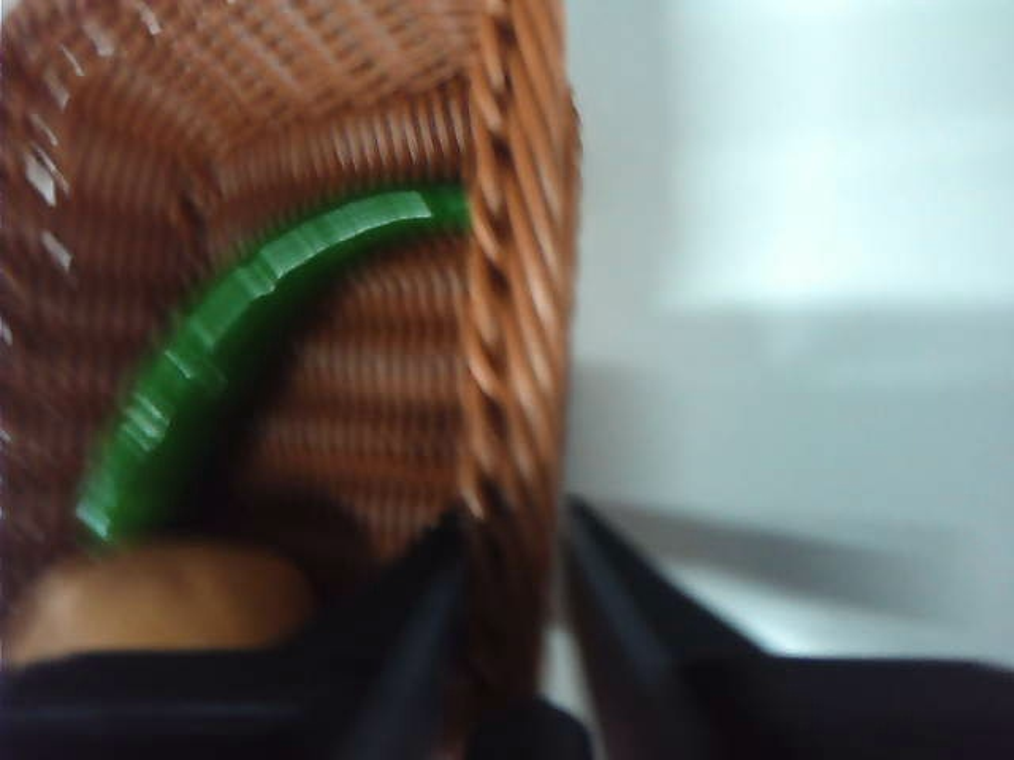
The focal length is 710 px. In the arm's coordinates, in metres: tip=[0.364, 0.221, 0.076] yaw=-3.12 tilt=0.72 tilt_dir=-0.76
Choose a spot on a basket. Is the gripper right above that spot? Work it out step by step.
Basket: pixel (175, 127)
Spot straight below the gripper: (525, 549)
Offset right in the picture ≈ -0.125 m
Offset up in the picture ≈ 0.111 m
Picture right, in the arm's axes = (cos(yaw), sin(yaw)) = (cos(-3.12), sin(-3.12)) = (-1.000, -0.022)
Picture up, in the arm's axes = (-sin(yaw), cos(yaw)) = (0.022, -1.000)
Move = offset right × picture right + offset up × picture up = -0.125 × (-1.000, -0.022) + 0.111 × (0.022, -1.000) = (0.127, -0.108) m
Goal = tip + move = (0.364, 0.221) + (0.127, -0.108) = (0.491, 0.113) m
Distance to move = √(0.127² + (-0.108)²) = 0.167 m
Lined up (within 0.02 m)? 0.167 ≥ 0.02, so no
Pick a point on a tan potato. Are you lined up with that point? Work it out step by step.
Tan potato: pixel (167, 594)
Spot straight below the gripper: (525, 549)
Offset right in the picture ≈ -0.076 m
Offset up in the picture ≈ -0.013 m
Picture right, in the arm's axes = (cos(yaw), sin(yaw)) = (cos(-3.12), sin(-3.12)) = (-1.000, -0.022)
Picture up, in the arm's axes = (-sin(yaw), cos(yaw)) = (0.022, -1.000)
Move = offset right × picture right + offset up × picture up = -0.076 × (-1.000, -0.022) + (-0.013) × (0.022, -1.000) = (0.076, 0.015) m
Goal = tip + move = (0.364, 0.221) + (0.076, 0.015) = (0.440, 0.236) m
Distance to move = √(0.076² + 0.015²) = 0.077 m
Lined up (within 0.02 m)? 0.077 ≥ 0.02, so no
